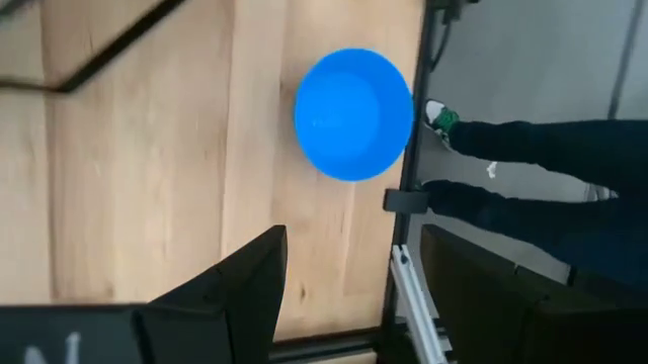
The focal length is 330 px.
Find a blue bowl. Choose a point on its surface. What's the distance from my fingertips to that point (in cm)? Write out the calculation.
Where the fingertips would meet: at (357, 242), depth ≈ 11.0 cm
Blue bowl: at (353, 114), depth ≈ 34.0 cm
Ahead = object depth − fingertip depth = 34.0 − 11.0 = 23.0 cm
Right of the fingertips ≈ 1.8 cm
Down from the fingertips ≈ -9.2 cm
Distance = √(ahead² + right² + down²) = √(23.0² + 1.8² + (-9.2)²) = 24.8 cm
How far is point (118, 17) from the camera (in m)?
0.258
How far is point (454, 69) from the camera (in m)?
1.278
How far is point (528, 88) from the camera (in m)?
1.435
